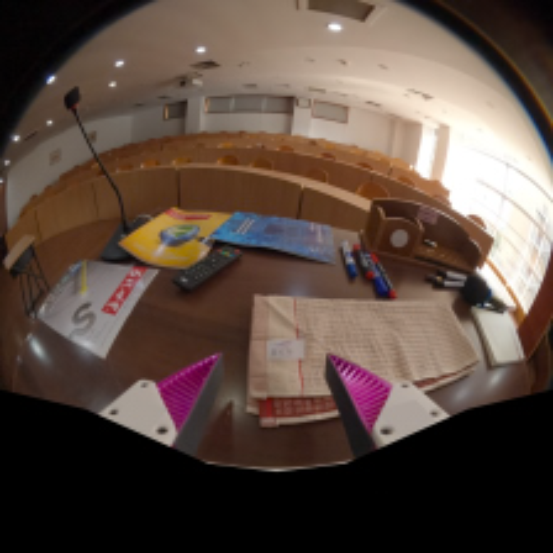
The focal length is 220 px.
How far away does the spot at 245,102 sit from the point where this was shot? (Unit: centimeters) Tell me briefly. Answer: Estimated at 506.4 centimetres.
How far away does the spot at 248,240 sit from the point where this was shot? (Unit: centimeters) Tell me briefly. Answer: Estimated at 47.1 centimetres.
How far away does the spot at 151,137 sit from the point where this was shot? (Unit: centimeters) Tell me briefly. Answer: Estimated at 535.4 centimetres.
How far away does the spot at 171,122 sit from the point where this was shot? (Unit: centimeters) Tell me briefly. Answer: Estimated at 518.1 centimetres.
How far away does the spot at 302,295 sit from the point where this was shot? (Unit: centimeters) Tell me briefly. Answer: Estimated at 36.2 centimetres.
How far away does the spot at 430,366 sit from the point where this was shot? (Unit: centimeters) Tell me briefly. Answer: Estimated at 23.3 centimetres.
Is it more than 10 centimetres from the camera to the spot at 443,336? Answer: yes
